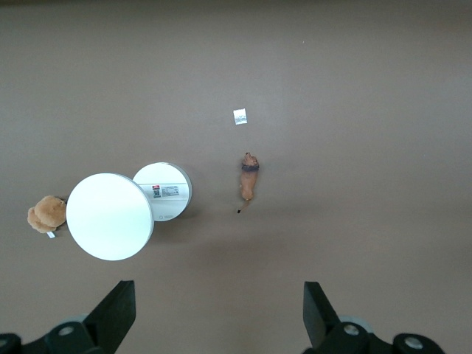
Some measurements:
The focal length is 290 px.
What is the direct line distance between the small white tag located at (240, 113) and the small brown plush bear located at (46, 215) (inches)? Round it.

17 in

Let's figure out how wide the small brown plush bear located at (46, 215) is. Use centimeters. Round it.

8 cm

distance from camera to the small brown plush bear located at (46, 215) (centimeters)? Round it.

57 cm

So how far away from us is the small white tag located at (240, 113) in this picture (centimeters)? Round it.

59 cm

